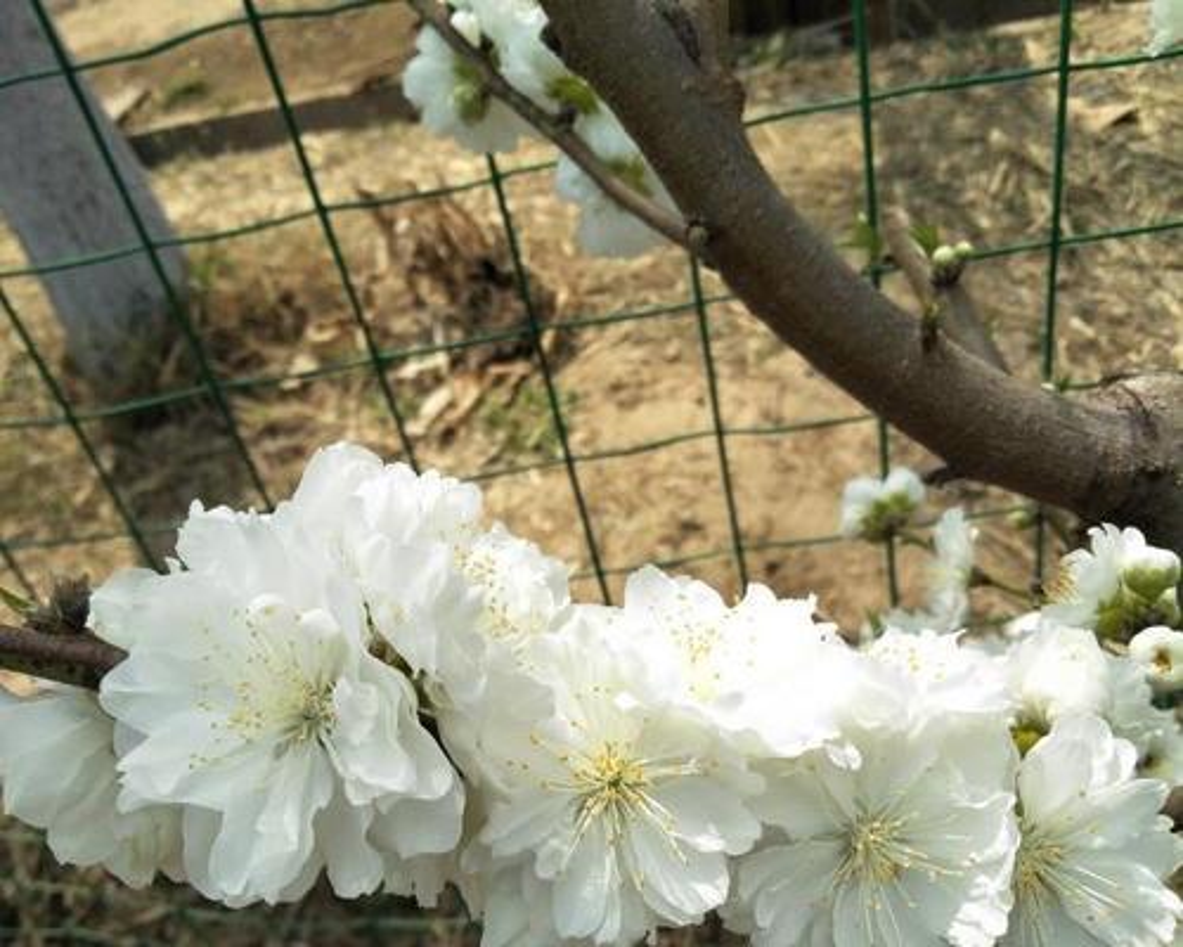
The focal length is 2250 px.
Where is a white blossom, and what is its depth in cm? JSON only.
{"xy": [273, 720], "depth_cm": 29.2}
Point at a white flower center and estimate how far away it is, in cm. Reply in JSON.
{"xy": [621, 791], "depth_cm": 29.9}
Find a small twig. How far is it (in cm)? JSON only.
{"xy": [940, 294], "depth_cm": 40.9}
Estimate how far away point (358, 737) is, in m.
0.279
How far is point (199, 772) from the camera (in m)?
0.286
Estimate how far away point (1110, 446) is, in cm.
36.8
